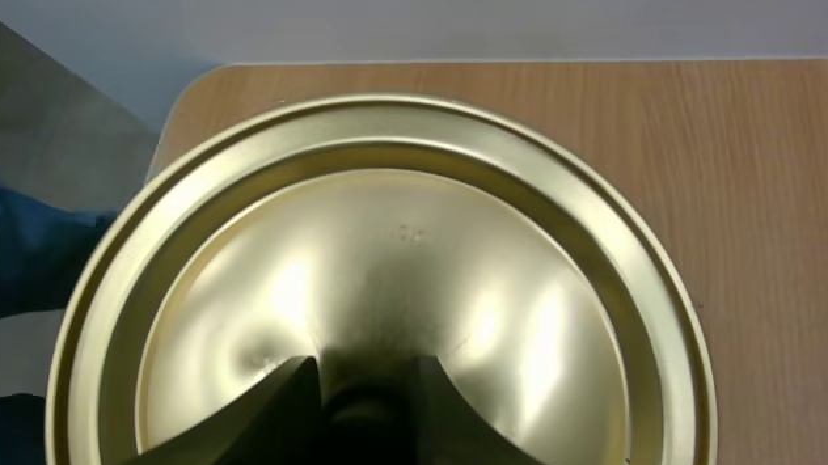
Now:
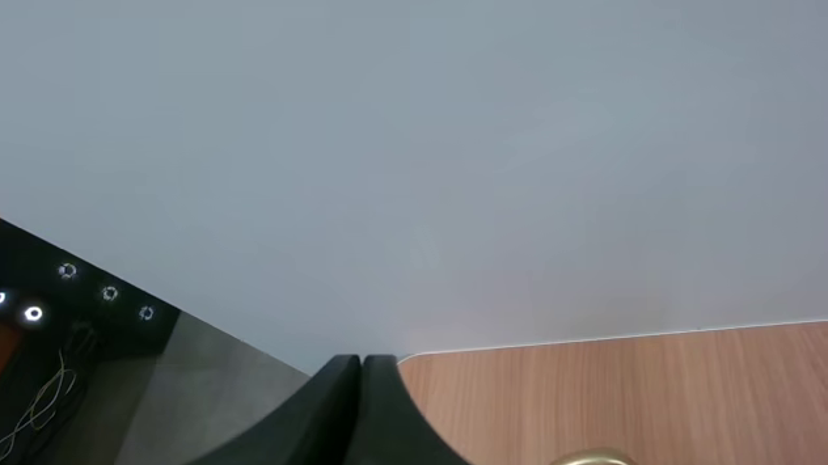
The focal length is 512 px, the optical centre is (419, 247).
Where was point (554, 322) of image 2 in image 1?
[394, 39]
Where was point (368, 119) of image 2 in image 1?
out of view
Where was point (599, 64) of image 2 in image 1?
out of view
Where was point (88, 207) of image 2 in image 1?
out of view
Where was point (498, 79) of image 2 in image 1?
out of view
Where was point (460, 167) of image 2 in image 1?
out of view
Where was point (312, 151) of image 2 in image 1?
out of view
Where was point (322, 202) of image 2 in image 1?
out of view
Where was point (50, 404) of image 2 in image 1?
out of view
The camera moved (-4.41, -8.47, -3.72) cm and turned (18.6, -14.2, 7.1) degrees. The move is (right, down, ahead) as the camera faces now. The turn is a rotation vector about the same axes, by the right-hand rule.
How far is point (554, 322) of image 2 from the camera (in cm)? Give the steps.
Same point in image 1: (394, 39)
Lens distortion: small
Without the rotation = (394, 39) rotated by (-18.6, 14.2, -7.1) degrees = (506, 211)
Disparity in y = 211 - 322 = -111 px
Pixels from centre = 211 - 247 = -36 px
Depth = (focal length * move down - pixels from centre * move ahead) / disparity = (512 * (-8.47) - (-36) * (-3.72)) / (-111) = (-4336.64 - 133.92) / (-111) = -4470.56 / (-111) = 40.3 cm
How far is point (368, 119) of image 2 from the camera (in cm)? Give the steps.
Same point in image 1: out of view, so can't triangulate
Estimated depth: about 23.1 cm
